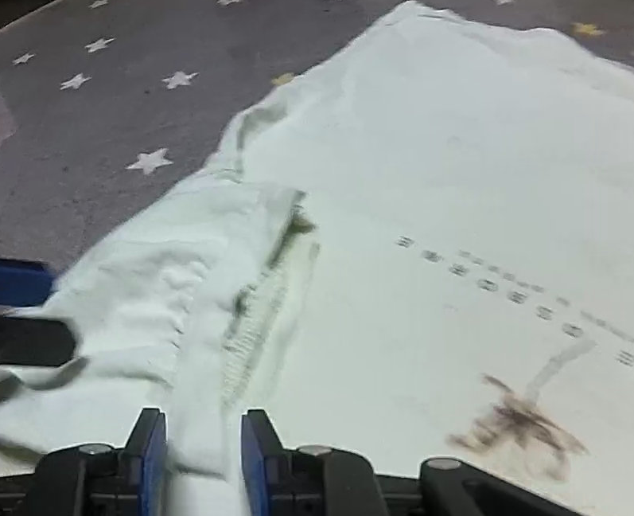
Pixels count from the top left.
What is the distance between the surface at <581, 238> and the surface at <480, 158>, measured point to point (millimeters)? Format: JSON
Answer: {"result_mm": 69}
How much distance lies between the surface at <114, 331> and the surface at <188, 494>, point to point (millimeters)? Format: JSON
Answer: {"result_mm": 71}
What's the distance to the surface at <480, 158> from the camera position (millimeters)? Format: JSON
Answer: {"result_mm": 290}
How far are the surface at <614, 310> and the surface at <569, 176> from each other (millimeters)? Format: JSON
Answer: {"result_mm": 85}
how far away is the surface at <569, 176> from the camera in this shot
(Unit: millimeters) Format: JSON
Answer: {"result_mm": 277}
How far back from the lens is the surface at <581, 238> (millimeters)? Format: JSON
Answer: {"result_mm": 247}
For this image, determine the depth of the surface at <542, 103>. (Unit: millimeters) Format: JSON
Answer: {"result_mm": 323}
